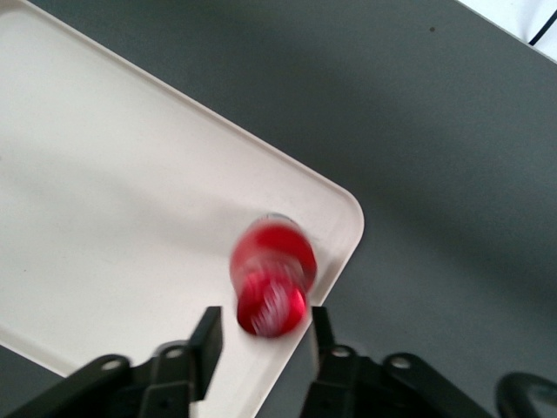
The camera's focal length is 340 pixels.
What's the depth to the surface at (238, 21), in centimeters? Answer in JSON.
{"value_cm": 29.6}
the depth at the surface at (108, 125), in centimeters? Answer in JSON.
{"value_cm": 29.4}
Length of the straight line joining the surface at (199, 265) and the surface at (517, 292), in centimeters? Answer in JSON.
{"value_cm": 30.5}
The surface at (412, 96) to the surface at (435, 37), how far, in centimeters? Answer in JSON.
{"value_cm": 5.8}
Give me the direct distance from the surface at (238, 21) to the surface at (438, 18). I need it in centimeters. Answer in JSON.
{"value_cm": 18.3}
